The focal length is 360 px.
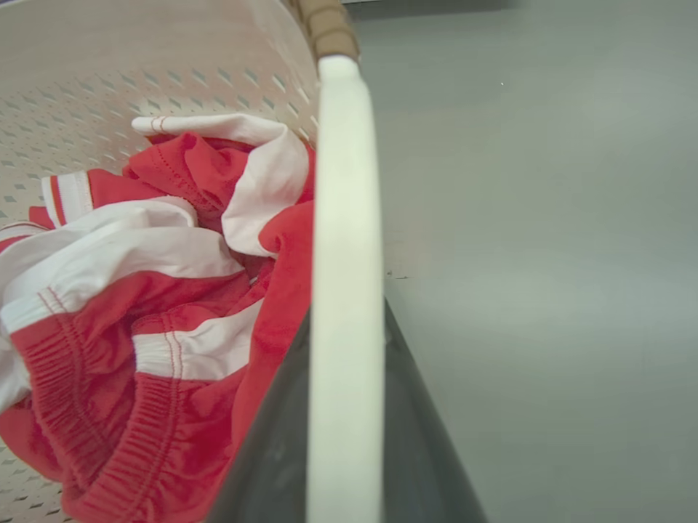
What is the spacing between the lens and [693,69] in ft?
0.859

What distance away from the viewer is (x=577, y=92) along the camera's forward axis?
266mm

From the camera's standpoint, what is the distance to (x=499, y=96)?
0.873 feet

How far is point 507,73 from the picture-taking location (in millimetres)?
269

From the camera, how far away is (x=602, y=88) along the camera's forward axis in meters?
0.265
